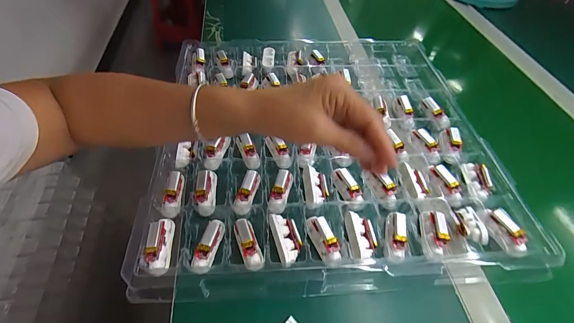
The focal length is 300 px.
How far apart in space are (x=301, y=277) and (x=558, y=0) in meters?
1.138

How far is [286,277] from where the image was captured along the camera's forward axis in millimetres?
297

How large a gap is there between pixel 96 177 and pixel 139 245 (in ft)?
2.734

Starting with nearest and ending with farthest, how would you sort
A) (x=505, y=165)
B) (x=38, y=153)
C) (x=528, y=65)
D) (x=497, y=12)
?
(x=38, y=153) → (x=497, y=12) → (x=528, y=65) → (x=505, y=165)

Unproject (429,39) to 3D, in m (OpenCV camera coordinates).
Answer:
(0.454, -0.388, 0.975)

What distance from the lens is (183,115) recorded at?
1.004 feet

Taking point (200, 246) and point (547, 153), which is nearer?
point (200, 246)

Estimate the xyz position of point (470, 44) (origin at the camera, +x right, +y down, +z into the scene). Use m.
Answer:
(0.615, -0.393, 1.030)

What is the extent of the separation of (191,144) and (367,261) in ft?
0.899

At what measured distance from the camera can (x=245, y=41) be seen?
56.8 centimetres

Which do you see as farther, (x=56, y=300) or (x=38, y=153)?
(x=56, y=300)

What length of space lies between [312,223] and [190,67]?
364 mm

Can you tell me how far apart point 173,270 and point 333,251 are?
16.8 cm

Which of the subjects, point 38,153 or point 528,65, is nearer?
point 38,153

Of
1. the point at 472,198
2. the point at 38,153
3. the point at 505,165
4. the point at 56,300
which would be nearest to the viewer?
the point at 38,153

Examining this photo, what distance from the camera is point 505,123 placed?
1400 millimetres

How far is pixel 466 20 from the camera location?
912mm

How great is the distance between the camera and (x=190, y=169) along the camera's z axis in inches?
15.66

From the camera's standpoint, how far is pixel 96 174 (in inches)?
38.66

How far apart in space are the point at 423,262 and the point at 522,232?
0.127 metres

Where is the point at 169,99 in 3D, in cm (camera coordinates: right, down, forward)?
(-11.9, -6.2, 29.9)

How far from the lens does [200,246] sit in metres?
0.313

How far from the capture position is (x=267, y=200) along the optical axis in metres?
0.355
